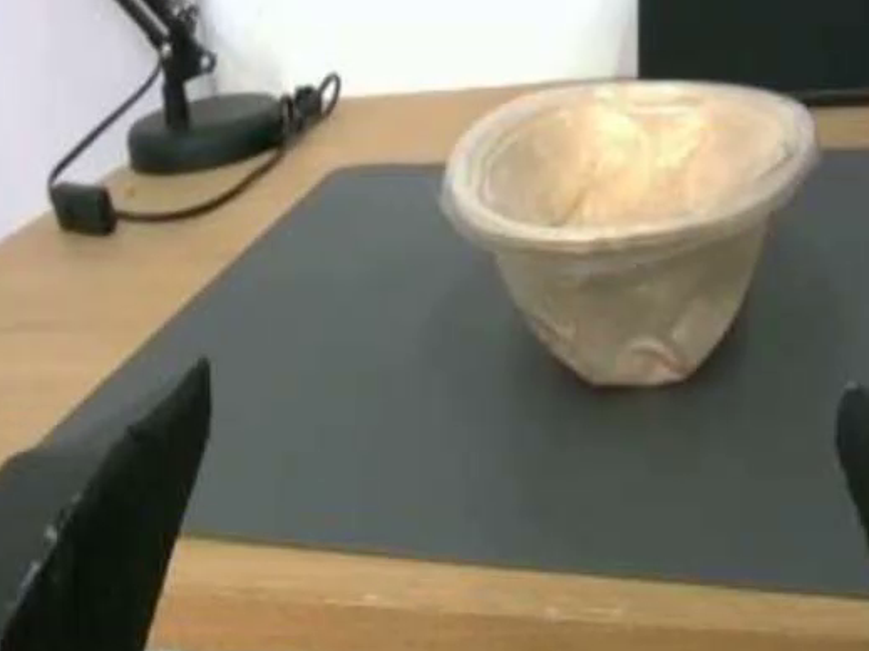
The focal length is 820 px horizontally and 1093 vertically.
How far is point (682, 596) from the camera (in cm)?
25.2
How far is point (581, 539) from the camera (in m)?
0.277
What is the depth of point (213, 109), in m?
0.755
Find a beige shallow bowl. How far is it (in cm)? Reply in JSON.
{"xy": [623, 199], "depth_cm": 40.7}
